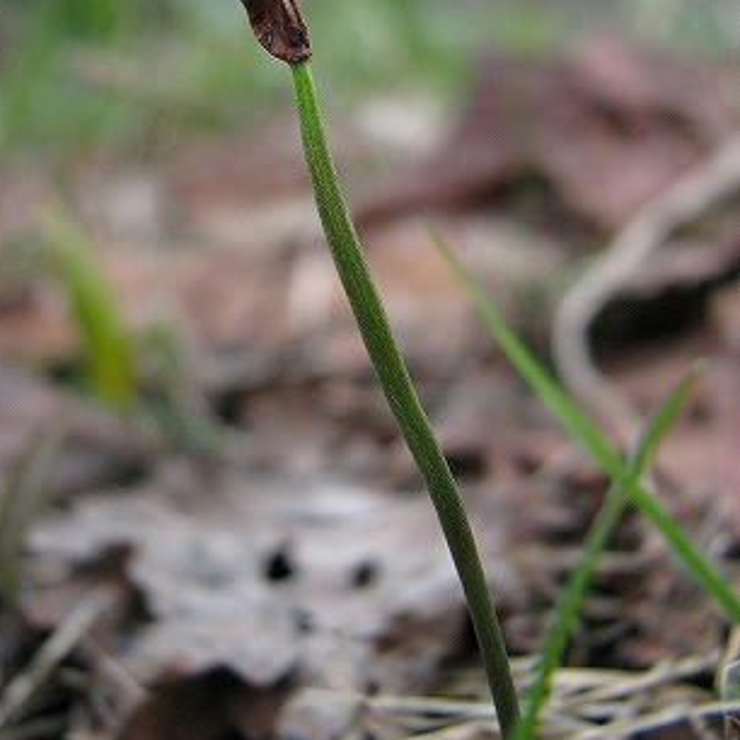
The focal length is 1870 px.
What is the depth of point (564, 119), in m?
0.294
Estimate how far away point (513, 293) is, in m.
0.256
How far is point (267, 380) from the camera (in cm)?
25.9
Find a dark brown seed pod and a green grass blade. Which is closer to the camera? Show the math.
Dark brown seed pod: pixel (274, 13), depth: about 14.2 cm
Green grass blade: pixel (93, 313), depth: about 24.3 cm
Compare the depths: 14.2 < 24.3
Closer to the camera: dark brown seed pod
